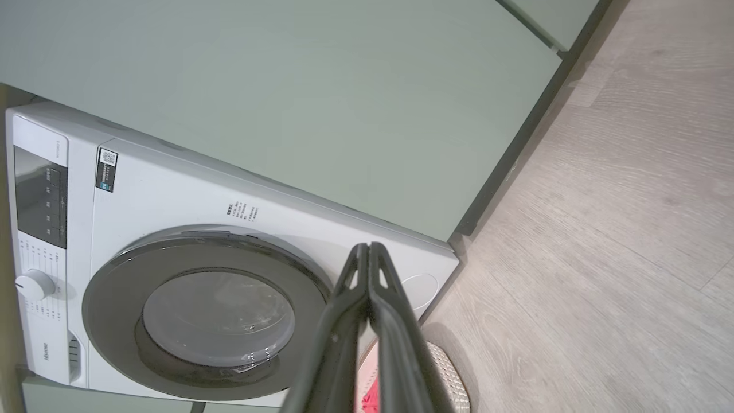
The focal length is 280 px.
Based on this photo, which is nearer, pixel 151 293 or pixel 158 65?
pixel 158 65

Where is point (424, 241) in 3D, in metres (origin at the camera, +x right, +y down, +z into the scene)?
(0.132, 0.026, 0.650)

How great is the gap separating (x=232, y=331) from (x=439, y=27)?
2.498 ft

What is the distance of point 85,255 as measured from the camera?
1.585 feet

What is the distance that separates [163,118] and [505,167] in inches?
25.10

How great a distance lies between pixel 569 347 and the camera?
0.440 metres

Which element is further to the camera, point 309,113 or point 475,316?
point 475,316

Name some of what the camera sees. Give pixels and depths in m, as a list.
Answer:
- door (212, 312): 0.620 m

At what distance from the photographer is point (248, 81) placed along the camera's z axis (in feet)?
1.377

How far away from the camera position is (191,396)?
2.149 feet

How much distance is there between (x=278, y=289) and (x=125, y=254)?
0.264 metres

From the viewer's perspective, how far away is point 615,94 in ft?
1.612

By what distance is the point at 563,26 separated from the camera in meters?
0.481

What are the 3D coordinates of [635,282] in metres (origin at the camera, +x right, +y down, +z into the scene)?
(0.385, 0.075, 0.388)

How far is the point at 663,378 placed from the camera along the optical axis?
1.081ft

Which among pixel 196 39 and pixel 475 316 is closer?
pixel 196 39

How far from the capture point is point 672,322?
1.109ft

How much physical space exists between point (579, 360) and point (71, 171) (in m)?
0.843
